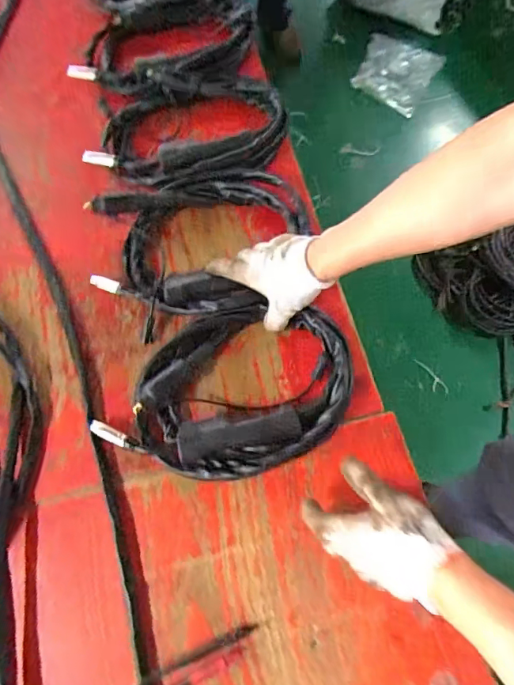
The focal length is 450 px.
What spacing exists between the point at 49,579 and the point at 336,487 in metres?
0.37

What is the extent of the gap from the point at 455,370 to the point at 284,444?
96.5cm

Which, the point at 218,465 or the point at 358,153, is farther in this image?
the point at 358,153

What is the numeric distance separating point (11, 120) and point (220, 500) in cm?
71.3

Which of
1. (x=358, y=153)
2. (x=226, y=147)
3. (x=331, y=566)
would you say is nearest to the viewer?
(x=331, y=566)

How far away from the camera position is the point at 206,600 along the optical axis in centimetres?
53.6

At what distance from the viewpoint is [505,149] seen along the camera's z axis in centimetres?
37.3

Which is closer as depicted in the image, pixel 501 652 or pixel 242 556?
pixel 501 652

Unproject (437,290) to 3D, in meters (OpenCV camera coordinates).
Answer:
(0.554, -0.159, 1.393)

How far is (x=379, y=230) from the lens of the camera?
48.3cm

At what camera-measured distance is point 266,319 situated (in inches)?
24.30

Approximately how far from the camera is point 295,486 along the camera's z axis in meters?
0.58

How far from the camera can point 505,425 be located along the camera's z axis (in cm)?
129.9

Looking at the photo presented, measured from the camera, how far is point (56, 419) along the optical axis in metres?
0.61

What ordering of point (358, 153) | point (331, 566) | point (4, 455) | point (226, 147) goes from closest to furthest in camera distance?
point (331, 566) → point (4, 455) → point (226, 147) → point (358, 153)

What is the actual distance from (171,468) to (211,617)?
0.576 feet

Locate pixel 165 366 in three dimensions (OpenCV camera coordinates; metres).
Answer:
(-0.122, 0.032, 0.606)

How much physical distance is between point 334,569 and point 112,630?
0.894 ft

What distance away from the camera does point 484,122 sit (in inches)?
15.29

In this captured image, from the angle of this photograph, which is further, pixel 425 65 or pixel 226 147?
pixel 425 65

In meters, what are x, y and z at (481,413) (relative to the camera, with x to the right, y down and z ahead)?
(0.650, 0.205, 1.317)

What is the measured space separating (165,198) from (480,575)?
613 millimetres

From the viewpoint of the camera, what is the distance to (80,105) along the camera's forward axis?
763mm
